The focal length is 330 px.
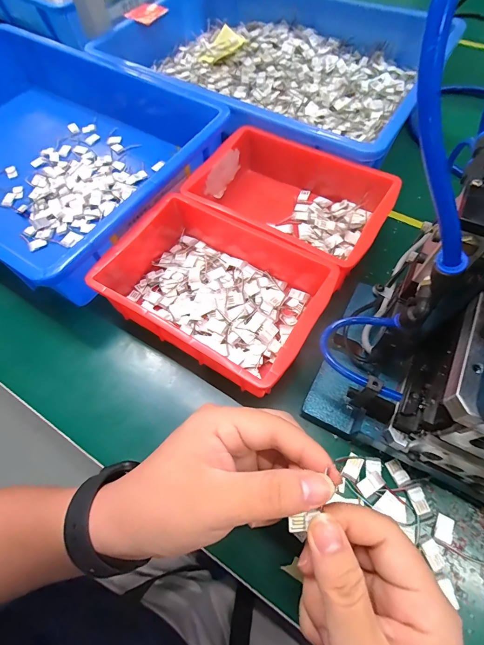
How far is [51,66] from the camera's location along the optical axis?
0.505 m

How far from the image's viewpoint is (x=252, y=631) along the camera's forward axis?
0.394 meters

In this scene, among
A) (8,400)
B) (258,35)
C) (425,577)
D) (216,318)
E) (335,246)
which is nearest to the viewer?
(425,577)

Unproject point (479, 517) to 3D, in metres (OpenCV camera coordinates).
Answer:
(0.182, 0.149, 0.254)

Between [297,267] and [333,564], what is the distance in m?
0.249

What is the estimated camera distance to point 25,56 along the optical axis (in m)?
0.480

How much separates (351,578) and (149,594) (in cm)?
32.6

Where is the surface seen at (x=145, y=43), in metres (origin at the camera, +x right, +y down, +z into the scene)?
(-0.147, -0.424, 0.504)

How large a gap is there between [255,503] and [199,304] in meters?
0.201

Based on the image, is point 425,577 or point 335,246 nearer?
point 425,577

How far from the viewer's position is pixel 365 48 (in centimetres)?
47.5

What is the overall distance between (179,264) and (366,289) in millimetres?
196

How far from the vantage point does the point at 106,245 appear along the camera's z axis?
0.311m

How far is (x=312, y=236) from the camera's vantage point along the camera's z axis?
0.369 meters

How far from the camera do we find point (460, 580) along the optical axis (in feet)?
0.778

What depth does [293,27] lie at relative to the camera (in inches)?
19.44

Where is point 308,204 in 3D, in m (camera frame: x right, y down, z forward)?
(0.079, -0.139, 0.393)

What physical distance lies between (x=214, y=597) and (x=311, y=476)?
368 millimetres

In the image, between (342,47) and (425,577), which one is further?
(342,47)

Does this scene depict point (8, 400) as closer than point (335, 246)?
No

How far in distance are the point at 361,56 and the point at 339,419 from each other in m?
0.514

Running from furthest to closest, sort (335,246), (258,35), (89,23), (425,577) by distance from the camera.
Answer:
(258,35) → (89,23) → (335,246) → (425,577)

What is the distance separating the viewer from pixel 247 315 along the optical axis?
0.319 metres
